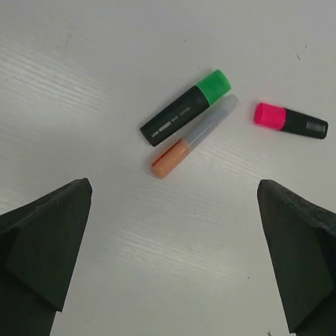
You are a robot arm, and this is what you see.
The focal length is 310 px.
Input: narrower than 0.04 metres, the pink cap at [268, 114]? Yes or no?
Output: yes
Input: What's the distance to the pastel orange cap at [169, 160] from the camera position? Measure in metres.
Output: 0.304 metres or so.
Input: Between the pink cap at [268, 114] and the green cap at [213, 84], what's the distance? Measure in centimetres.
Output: Around 7.5 centimetres, point to point.
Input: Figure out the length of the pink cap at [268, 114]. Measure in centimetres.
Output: It comes to about 3.7 centimetres.
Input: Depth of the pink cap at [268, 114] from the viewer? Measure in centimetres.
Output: That's 34.5 centimetres.
